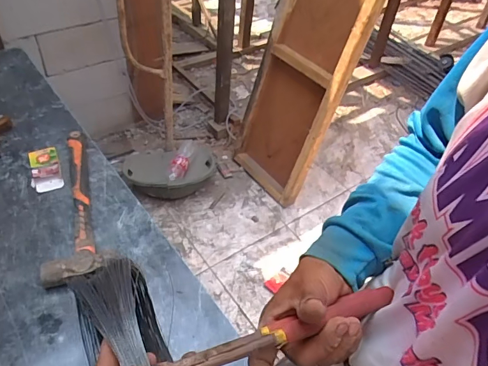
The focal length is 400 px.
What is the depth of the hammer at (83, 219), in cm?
75.6
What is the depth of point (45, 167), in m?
0.82
